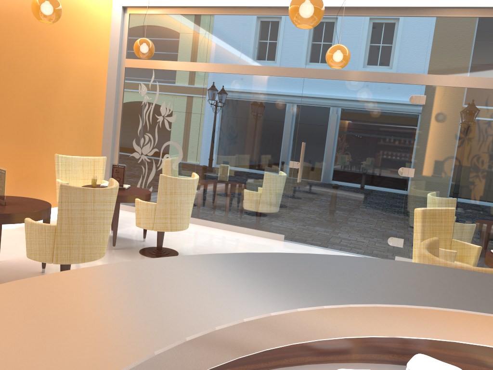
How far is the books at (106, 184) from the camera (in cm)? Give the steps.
Endpoints: (100, 184), (130, 187)
True span ≈ 40.1 cm
Span in pixels = √((130 − 100)² + (187 − 184)²) = 30 px
Focal length ≈ 430 px
Depth = focal length × true span / span in pixels = 430 × 40.1 / 30 = 574.8 cm
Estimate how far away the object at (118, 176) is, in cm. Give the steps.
Endpoints: (122, 164), (120, 187)
True span ≈ 29.0 cm
Span in pixels = √((122 − 120)² + (187 − 164)²) = 23 px
Depth = focal length × true span / span in pixels = 430 × 29.0 / 23 = 542.2 cm
